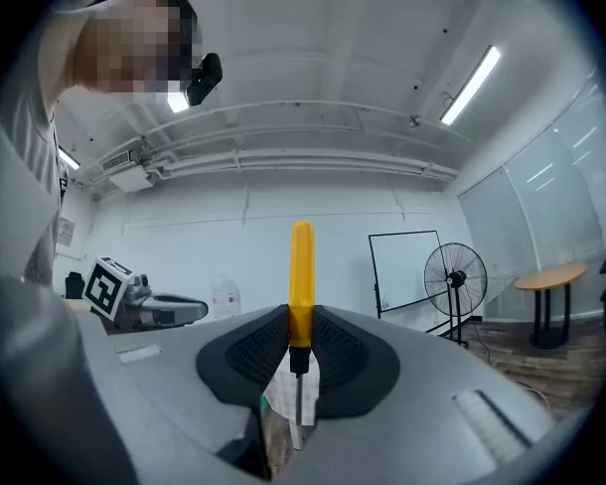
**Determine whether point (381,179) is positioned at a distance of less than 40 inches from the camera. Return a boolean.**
False

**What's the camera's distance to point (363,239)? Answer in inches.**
Roughly 74.3 inches from the viewpoint.

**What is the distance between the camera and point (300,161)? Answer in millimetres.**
The depth is 1671 millimetres.

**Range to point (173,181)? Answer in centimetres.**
201.7 centimetres from the camera.

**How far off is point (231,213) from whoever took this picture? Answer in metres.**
Close to 1.900 metres.

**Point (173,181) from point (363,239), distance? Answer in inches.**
It comes to 127.1 inches.

